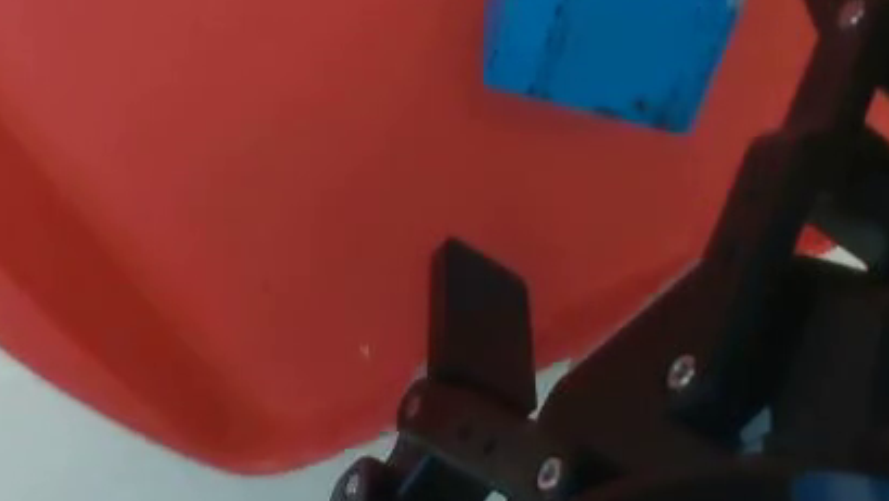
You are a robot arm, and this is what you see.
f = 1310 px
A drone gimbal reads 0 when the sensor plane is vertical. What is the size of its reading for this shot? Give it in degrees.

58 deg.

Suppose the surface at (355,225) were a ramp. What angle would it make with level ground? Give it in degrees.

0 deg.

